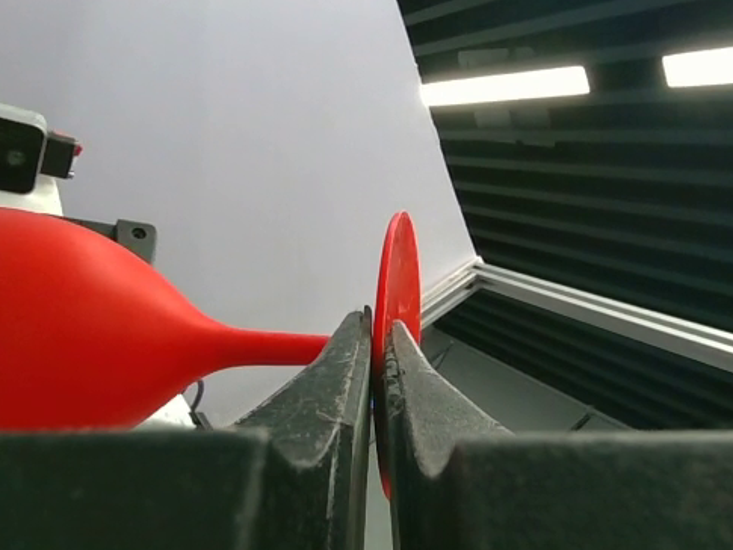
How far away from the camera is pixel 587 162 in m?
2.239

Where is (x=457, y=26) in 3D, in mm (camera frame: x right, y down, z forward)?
(389, -1065, 2482)

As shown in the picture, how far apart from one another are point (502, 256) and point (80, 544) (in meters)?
3.166

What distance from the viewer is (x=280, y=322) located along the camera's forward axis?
86.8 centimetres

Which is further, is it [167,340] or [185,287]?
[185,287]

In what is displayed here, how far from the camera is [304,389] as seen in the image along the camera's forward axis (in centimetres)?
9.6

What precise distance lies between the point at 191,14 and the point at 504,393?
2.901 m

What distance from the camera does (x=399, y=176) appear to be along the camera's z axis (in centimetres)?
91.5

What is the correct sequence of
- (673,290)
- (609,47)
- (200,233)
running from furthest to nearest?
(673,290), (609,47), (200,233)

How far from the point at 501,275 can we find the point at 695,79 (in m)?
1.088

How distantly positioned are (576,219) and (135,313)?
98.73 inches

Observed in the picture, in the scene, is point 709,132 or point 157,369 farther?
point 709,132

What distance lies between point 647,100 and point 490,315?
185.5 cm

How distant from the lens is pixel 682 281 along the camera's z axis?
2.138 metres

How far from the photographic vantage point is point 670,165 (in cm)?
192.6

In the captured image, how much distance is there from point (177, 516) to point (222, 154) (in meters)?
0.795

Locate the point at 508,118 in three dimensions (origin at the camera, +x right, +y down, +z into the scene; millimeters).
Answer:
(612, -674, 2509)

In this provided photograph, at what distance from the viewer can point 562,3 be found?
1.952 meters

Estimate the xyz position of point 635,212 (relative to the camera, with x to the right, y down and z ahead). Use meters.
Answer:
(1.005, -0.234, 2.168)

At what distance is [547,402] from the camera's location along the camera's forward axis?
10.228 feet

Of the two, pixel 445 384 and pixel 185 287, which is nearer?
pixel 445 384

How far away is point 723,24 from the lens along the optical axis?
1.541 m

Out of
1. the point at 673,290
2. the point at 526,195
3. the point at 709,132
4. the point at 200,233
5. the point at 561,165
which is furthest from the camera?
the point at 526,195
